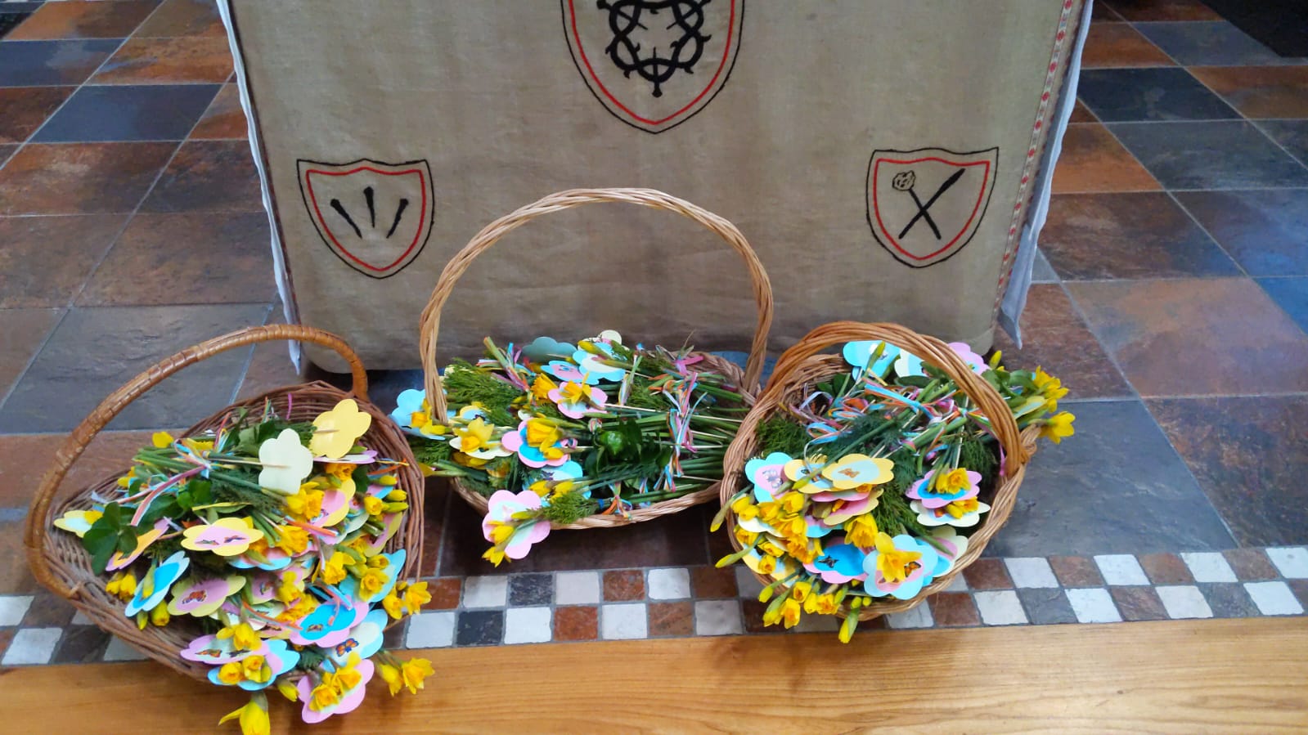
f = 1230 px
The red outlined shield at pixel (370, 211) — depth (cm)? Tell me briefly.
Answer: The camera is separated from the red outlined shield at pixel (370, 211) by 162.7 centimeters.
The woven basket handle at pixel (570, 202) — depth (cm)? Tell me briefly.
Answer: The camera is separated from the woven basket handle at pixel (570, 202) by 142.9 centimeters.
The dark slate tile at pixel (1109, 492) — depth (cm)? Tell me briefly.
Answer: The camera is separated from the dark slate tile at pixel (1109, 492) by 164.4 centimeters.
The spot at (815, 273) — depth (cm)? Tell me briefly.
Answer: The camera is separated from the spot at (815, 273) by 171.0 centimeters.
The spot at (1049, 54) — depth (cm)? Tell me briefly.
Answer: The camera is separated from the spot at (1049, 54) by 151.1 centimeters.
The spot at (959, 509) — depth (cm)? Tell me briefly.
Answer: The camera is separated from the spot at (959, 509) by 140.8 centimeters.
